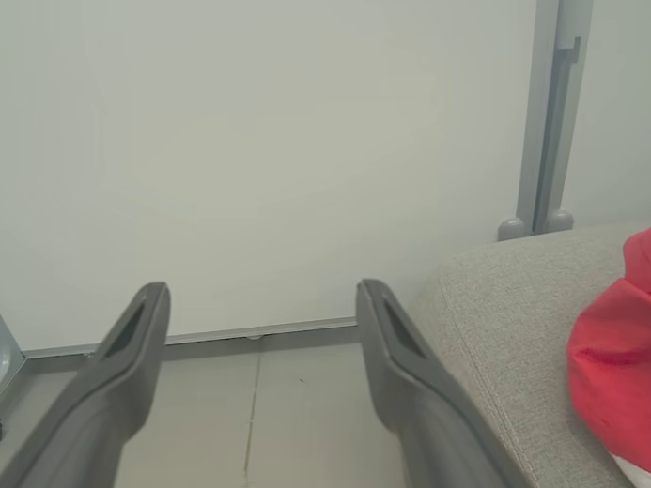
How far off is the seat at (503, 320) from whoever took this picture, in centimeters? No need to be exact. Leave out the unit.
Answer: 40
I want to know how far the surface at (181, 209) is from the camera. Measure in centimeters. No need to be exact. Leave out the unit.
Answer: 73
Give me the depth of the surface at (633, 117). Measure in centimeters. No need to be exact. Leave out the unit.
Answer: 74
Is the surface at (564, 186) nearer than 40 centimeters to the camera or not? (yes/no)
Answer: no
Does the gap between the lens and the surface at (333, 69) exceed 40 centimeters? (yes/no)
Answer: yes
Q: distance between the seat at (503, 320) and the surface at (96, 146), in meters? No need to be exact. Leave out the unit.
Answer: 0.60
